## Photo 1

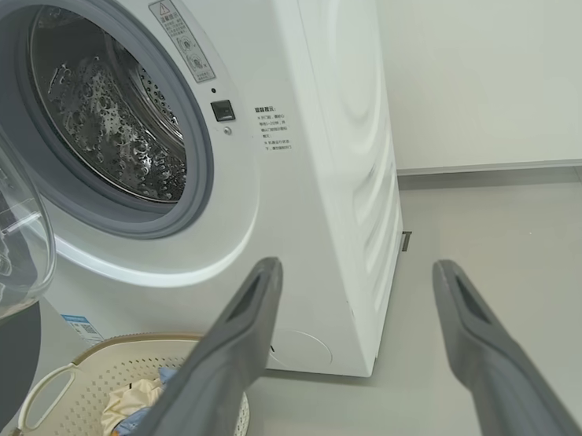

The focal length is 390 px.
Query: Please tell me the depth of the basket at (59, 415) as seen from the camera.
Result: about 58.4 cm
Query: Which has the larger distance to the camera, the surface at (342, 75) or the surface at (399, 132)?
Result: the surface at (399, 132)
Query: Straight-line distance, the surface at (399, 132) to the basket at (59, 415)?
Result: about 88.9 cm
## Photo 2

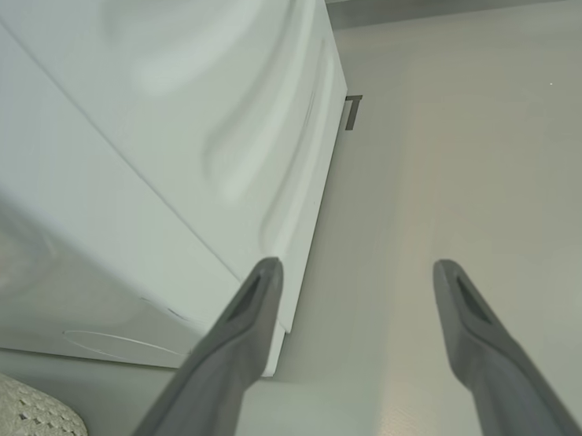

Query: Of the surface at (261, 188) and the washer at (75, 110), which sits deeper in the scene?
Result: the surface at (261, 188)
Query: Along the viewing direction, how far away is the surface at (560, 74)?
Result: about 50.3 cm
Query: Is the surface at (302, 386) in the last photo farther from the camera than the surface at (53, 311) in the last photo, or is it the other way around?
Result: the surface at (302, 386) in the last photo
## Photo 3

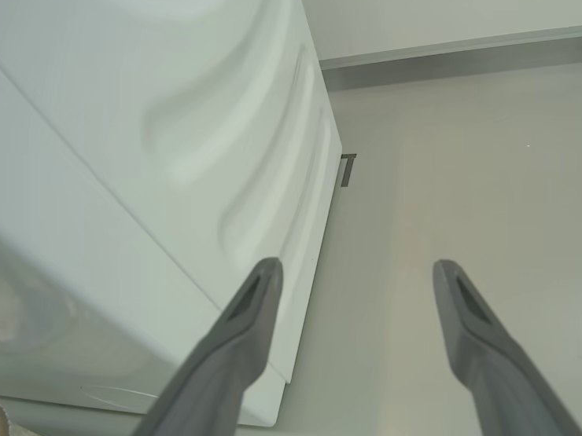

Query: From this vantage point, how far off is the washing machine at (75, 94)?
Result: about 19.4 cm
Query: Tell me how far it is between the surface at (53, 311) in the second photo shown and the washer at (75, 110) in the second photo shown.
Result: about 16.0 cm
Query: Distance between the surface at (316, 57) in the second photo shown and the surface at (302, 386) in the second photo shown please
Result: about 36.7 cm
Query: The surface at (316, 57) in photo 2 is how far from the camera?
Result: about 46.8 cm
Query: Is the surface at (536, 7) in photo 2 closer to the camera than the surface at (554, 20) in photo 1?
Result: yes
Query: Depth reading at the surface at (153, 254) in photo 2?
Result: about 22.5 cm
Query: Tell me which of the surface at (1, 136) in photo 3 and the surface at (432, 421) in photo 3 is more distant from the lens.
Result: the surface at (432, 421) in photo 3
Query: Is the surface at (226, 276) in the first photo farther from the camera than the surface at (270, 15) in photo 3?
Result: yes
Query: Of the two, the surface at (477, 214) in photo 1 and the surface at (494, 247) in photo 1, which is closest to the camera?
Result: the surface at (494, 247) in photo 1
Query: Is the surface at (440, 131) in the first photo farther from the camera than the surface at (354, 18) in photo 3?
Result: yes
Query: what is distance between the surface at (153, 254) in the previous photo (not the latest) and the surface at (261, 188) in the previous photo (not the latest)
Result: about 13.2 cm
